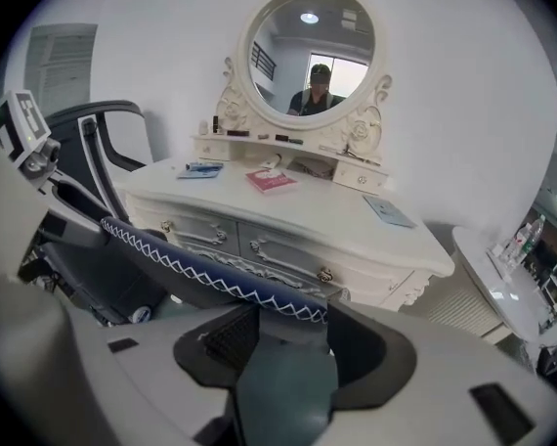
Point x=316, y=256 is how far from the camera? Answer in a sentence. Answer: In camera coordinates, point x=316, y=256 has a depth of 0.271 metres.
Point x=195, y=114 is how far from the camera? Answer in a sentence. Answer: In camera coordinates, point x=195, y=114 has a depth of 0.551 metres.
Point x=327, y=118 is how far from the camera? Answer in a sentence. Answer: In camera coordinates, point x=327, y=118 has a depth of 0.452 metres.
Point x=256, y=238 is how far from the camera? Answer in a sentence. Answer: In camera coordinates, point x=256, y=238 has a depth of 0.308 metres.
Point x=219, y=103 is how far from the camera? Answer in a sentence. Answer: In camera coordinates, point x=219, y=103 has a depth of 0.506 metres.
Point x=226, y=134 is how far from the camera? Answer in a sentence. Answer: In camera coordinates, point x=226, y=134 has a depth of 0.536 metres.
